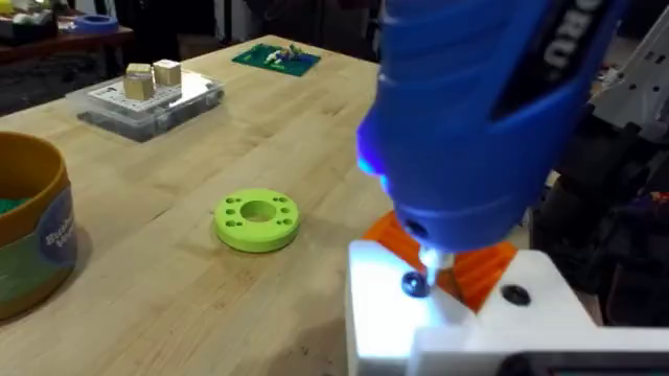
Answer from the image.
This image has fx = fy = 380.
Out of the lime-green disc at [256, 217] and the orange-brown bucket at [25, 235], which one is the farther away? The lime-green disc.
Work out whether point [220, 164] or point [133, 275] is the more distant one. Point [220, 164].
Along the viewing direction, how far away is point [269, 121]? 62.7 cm.
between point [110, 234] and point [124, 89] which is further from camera Point [124, 89].
